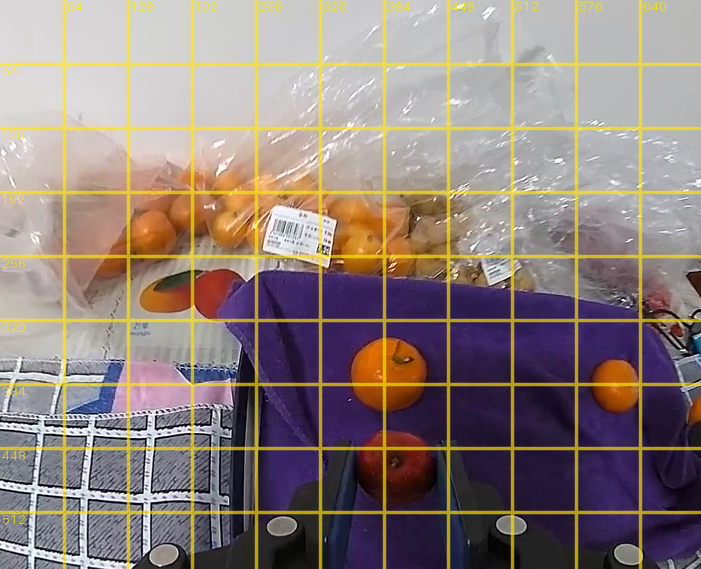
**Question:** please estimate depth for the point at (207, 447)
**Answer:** 19.2 cm from the camera.

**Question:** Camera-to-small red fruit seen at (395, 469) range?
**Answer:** About 9.9 cm from the camera.

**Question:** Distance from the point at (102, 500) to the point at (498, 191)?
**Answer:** I'd say 34.1 cm.

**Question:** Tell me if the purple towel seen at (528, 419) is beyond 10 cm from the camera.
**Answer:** Yes.

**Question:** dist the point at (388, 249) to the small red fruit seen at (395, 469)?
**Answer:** 21.5 cm or so.

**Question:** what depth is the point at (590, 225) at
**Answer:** Roughly 26.2 cm.

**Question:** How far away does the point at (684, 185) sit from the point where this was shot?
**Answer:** The point at (684, 185) sits about 17.6 cm away.

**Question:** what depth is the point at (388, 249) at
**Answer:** 29.9 cm from the camera.

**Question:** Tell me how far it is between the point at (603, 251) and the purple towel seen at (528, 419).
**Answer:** About 16.0 cm.

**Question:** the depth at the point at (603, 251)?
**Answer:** Close to 27.7 cm.

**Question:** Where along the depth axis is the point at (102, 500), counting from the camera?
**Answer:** I'd estimate 16.0 cm.

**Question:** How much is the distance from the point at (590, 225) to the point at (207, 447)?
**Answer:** I get 30.6 cm.

